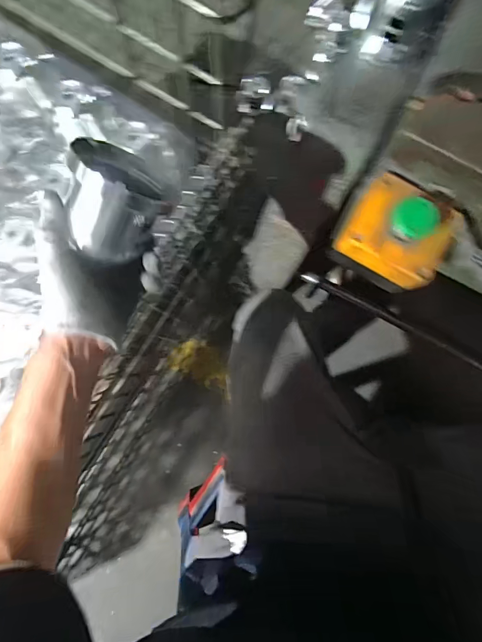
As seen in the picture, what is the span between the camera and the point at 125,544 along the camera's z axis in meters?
0.980

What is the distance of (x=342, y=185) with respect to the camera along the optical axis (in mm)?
513

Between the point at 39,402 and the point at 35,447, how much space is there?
37 mm

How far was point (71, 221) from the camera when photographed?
32.3 cm

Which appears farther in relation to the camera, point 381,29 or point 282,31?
point 282,31

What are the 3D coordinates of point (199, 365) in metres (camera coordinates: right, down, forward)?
(-0.111, 0.119, 1.052)

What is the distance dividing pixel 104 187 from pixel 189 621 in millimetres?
395

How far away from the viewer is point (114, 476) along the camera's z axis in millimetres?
1021

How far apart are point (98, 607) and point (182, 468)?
1.303 feet

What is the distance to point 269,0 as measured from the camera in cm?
119.5

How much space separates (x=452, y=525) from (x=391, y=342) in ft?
1.798

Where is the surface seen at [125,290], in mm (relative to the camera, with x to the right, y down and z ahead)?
(-108, -29, 366)

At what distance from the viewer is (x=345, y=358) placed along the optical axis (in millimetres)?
1009

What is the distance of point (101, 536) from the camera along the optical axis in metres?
1.008

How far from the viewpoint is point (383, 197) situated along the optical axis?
0.336 metres

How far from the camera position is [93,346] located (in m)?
0.342

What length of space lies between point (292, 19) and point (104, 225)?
126.6 centimetres

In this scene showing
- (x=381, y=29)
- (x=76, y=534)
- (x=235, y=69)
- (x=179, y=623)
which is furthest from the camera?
(x=235, y=69)

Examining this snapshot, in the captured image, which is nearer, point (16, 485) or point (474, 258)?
point (16, 485)

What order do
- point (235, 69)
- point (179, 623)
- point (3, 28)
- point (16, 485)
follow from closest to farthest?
point (16, 485) < point (179, 623) < point (3, 28) < point (235, 69)

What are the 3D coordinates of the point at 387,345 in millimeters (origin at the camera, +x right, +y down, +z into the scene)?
(376, 63, 1001)

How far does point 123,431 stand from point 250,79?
0.980m

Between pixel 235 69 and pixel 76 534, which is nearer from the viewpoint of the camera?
pixel 76 534
